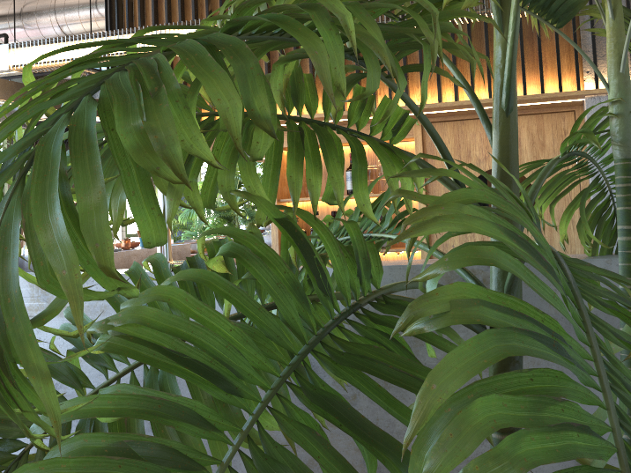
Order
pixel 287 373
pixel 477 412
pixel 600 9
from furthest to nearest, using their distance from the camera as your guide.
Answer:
pixel 600 9
pixel 287 373
pixel 477 412

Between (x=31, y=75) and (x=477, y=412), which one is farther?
(x=31, y=75)

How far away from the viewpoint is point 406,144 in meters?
5.47

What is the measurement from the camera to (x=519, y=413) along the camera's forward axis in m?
0.87

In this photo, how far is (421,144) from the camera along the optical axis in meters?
5.19

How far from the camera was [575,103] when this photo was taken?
4756mm

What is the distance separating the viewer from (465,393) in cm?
93

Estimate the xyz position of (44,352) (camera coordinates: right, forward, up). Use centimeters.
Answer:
(-63, 189, -27)

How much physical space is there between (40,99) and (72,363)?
44.6 inches

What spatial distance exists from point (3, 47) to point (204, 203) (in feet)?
10.3

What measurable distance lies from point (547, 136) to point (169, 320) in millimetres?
4088

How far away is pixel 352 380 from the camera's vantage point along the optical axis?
1443mm

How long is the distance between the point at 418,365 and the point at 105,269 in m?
0.74

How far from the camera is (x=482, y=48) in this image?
15.1 ft

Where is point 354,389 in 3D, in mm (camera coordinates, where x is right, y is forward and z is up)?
(165, 3320, -629)

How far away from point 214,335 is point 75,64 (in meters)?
0.50

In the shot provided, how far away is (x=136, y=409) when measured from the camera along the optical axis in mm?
1280

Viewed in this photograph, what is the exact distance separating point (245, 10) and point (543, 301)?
7.34 feet

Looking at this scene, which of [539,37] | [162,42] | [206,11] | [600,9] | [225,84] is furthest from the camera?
[206,11]

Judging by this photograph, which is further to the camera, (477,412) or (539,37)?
(539,37)

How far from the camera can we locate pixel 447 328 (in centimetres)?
161

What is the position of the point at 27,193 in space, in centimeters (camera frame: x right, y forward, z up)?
(-33, 92, 5)

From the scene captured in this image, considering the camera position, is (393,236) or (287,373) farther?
(393,236)
